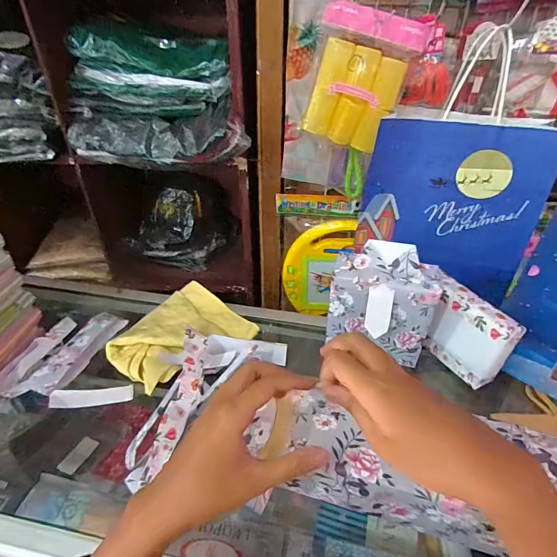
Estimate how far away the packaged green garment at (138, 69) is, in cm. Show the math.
Opposite edges: (68, 51), (229, 72)
True size ≈ 30.0 cm
Size in pixels = √((229 - 68)² + (72 - 51)²) = 162 px
Focal length ≈ 370 px
Distance from the camera = focal length · true size / size in pixels = 370 · 30.0 / 162 = 68.5 cm
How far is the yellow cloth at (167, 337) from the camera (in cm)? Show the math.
Opposite edges: (121, 374), (226, 305)
True size ≈ 19.1 cm
Size in pixels = √((226 - 121)² + (374 - 305)²) = 126 px
Distance from the camera = focal length · true size / size in pixels = 370 · 19.1 / 126 = 56.1 cm
